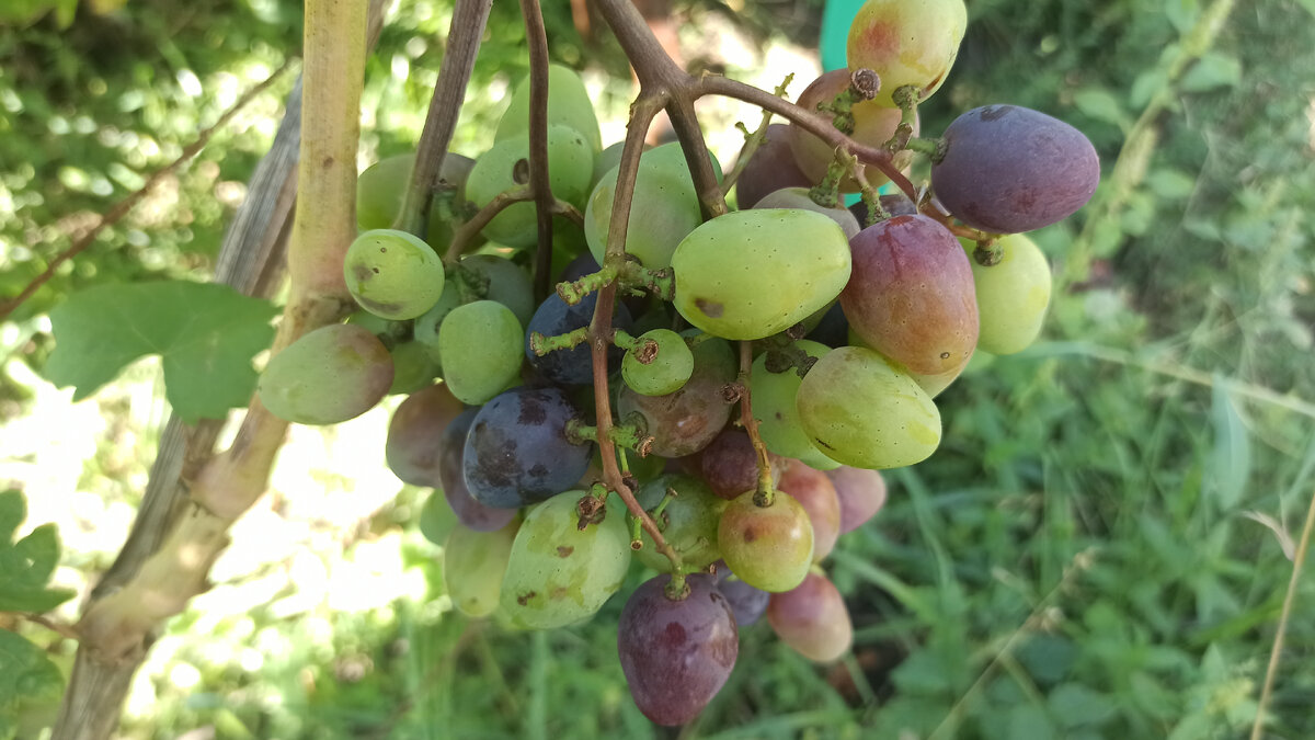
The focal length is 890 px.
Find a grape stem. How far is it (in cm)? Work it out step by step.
Location: (752, 430)
Endpoints: (741, 342), (767, 505)
Size in the image = sqrt((767 - 741)^2 + (505 - 342)^2) = 165 px
Physical size ≈ 2.4 cm
Distance = focal length * physical size / size in the image = 890 * 2.4 / 165 = 12.9 cm
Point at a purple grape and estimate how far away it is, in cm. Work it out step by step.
Location: (1014, 169)
Endpoints: (932, 169), (1099, 170)
Size in the image = sqrt((1099 - 932)^2 + (170 - 169)^2) = 167 px
Physical size ≈ 2.4 cm
Distance = focal length * physical size / size in the image = 890 * 2.4 / 167 = 12.8 cm
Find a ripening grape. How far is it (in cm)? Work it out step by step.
Location: (758, 272)
Endpoints: (676, 292), (848, 249)
Size in the image = sqrt((848 - 676)^2 + (292 - 249)^2) = 177 px
Physical size ≈ 2.3 cm
Distance = focal length * physical size / size in the image = 890 * 2.3 / 177 = 11.6 cm
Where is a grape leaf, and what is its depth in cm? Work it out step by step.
Location: (167, 331)
Endpoints: (54, 333), (264, 346)
Size in the image = sqrt((264 - 54)^2 + (346 - 333)^2) = 210 px
Physical size ≈ 4.1 cm
Distance = focal length * physical size / size in the image = 890 * 4.1 / 210 = 17.4 cm
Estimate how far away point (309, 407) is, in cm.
14.2
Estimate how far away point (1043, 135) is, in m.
0.124
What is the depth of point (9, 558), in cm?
15.7
